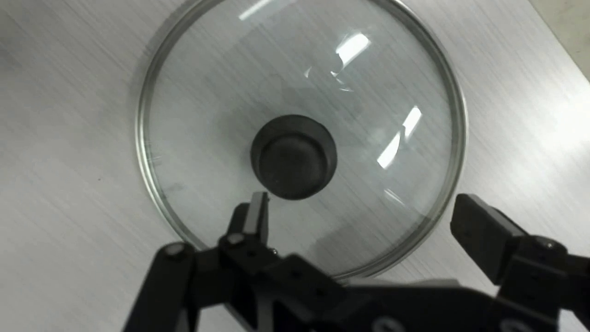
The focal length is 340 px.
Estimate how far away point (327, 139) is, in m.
0.23
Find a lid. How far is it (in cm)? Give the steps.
Location: (302, 106)
Edge pixels: (138, 139), (465, 139)
Size in the image = 465 - 138 = 327 px
Actual size ≈ 25.5 cm
Depth = focal length · actual size / size in the image = 340 · 25.5 / 327 = 26.5 cm
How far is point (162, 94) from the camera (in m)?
0.26
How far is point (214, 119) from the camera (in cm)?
26.3
